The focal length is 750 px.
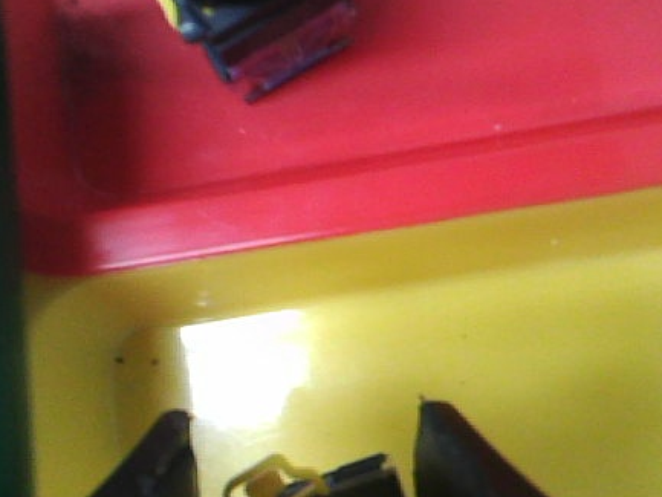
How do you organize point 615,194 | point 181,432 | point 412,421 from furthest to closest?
1. point 412,421
2. point 615,194
3. point 181,432

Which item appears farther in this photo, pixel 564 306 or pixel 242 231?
pixel 564 306

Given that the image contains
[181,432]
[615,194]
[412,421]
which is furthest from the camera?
[412,421]

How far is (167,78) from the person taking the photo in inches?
7.90

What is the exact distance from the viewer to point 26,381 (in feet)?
0.452

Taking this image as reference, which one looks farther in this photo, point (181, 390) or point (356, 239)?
point (181, 390)

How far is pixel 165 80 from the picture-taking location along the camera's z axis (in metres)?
0.201

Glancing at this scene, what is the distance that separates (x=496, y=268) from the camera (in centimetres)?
18.8

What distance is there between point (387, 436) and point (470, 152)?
7.2 centimetres

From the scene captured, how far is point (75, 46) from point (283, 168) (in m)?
0.067

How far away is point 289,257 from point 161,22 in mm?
81

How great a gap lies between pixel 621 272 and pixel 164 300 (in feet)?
0.366

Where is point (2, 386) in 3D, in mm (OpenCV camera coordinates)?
(-58, 24, 131)

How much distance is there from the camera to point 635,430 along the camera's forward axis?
0.183m

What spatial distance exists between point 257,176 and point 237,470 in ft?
0.243

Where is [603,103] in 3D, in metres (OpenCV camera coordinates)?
(0.067, -0.036, 0.191)

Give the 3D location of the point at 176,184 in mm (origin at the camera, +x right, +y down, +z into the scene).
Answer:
(-40, -17, 195)

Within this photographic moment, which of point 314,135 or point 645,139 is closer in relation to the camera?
point 645,139

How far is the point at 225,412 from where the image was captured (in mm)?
187

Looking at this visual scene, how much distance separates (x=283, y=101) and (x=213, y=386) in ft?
0.248

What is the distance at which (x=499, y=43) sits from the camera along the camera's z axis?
0.197 m

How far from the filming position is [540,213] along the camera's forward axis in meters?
0.164

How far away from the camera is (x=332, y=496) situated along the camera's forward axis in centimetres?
12.8
